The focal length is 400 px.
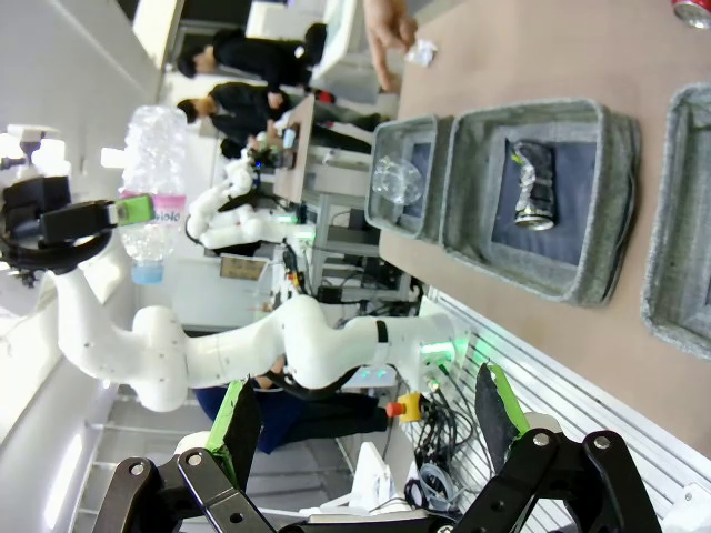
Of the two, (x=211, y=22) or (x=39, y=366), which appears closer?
(x=39, y=366)

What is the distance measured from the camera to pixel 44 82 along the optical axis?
191.9 centimetres

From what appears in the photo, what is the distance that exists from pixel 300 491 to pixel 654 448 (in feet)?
12.610

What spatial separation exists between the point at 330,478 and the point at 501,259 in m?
3.899

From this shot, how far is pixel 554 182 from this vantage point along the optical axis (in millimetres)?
483

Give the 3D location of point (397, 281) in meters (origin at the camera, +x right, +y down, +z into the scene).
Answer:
(0.280, 0.031, 2.653)

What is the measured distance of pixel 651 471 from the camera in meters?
0.417

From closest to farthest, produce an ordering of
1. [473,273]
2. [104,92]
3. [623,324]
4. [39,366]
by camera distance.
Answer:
1. [623,324]
2. [473,273]
3. [39,366]
4. [104,92]

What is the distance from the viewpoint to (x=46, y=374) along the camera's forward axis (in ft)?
7.100

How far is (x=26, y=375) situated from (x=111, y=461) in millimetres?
1419

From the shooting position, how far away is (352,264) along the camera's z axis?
268.0 cm

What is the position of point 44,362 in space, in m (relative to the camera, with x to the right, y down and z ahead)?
(-2.115, 0.587, 2.172)

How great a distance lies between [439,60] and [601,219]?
1.971 ft

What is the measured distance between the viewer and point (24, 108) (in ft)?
5.677

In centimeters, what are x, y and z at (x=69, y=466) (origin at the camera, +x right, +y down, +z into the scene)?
(-224.3, 149.8, 239.2)

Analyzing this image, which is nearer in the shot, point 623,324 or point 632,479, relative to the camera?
point 632,479

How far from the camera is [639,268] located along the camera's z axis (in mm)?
361

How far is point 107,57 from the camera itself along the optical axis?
297.0 centimetres

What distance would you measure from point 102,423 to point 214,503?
4014 mm

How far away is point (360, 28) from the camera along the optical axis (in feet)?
4.998

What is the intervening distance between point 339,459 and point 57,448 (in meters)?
2.821

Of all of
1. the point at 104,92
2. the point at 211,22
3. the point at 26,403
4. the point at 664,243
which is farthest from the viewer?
the point at 211,22
